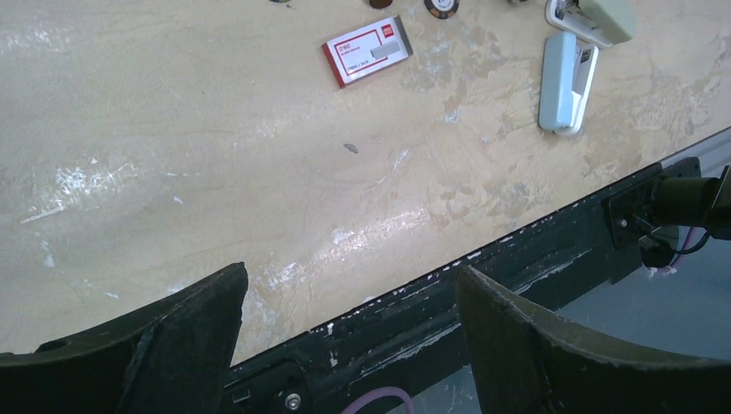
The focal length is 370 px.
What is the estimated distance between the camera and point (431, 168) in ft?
1.201

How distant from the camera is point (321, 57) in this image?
1.032ft

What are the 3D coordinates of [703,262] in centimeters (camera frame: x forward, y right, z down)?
(56.1, 50.9, 8.0)

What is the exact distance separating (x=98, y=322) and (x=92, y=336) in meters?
0.240

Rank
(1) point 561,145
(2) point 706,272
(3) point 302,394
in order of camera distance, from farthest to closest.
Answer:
1. (2) point 706,272
2. (1) point 561,145
3. (3) point 302,394

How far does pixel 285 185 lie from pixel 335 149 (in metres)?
0.054

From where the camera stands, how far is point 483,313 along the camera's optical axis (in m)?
0.114

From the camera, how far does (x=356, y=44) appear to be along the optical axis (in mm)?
310

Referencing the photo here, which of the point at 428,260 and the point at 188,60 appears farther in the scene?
the point at 428,260

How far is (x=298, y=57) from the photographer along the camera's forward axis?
307 millimetres

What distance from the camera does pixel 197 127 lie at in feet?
0.922

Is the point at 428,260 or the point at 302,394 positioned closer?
the point at 302,394

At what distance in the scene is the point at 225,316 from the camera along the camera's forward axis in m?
0.124

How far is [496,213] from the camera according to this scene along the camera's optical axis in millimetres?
404

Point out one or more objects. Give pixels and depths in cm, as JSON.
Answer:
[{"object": "pale green stapler", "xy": [595, 18], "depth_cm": 39.2}]

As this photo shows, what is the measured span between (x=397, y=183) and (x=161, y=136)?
7.86 inches

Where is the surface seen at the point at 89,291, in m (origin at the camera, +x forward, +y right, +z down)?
(0.262, -0.202, 0.058)
